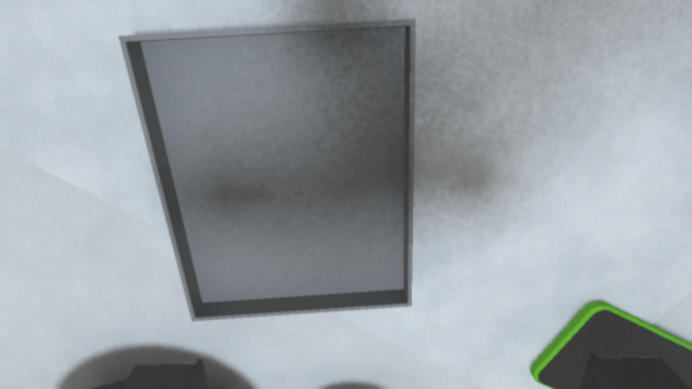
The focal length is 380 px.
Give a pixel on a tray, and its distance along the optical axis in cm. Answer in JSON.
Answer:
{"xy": [283, 163], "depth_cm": 19.7}

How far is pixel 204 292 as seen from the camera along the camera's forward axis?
8.84 inches

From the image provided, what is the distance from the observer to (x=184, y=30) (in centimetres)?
17.4

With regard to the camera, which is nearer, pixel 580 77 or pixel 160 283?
pixel 580 77

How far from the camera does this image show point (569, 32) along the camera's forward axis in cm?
18.1

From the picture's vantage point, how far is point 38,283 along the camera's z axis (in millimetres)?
225

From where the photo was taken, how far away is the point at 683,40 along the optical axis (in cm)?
18.4

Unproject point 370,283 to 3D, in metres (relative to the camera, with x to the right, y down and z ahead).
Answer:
(0.015, 0.054, 0.227)

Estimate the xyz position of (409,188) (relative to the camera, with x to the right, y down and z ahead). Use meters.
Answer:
(0.032, -0.003, 0.190)

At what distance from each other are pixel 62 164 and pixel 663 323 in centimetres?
38.1

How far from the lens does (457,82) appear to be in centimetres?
18.8

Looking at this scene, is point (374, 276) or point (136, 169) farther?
point (374, 276)

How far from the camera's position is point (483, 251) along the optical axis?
225mm

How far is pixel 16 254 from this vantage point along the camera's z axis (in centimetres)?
21.7

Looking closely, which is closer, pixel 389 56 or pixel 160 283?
pixel 389 56

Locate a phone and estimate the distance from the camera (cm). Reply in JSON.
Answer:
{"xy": [607, 339], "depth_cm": 24.3}

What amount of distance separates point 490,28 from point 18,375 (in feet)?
1.167

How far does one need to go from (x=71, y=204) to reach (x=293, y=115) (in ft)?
0.439

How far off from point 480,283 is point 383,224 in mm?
76
